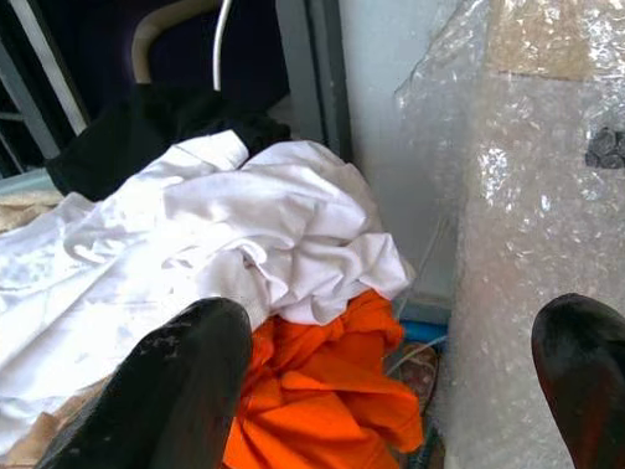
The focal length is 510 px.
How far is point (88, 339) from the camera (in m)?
0.281
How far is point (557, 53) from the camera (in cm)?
20.1
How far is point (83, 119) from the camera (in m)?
1.141
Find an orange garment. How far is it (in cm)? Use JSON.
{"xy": [319, 416], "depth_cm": 25.4}
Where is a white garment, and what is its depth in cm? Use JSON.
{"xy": [280, 235], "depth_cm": 27.9}
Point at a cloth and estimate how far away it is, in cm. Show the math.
Position in the image: (159, 117)
Endpoints: (45, 165), (237, 107)
Apparent span = √((237 - 45)² + (165 - 107)²) = 201 px
Actual span ≈ 17.0 cm
Distance = focal length · actual span / apparent span = 510 · 17.0 / 201 = 43.1 cm
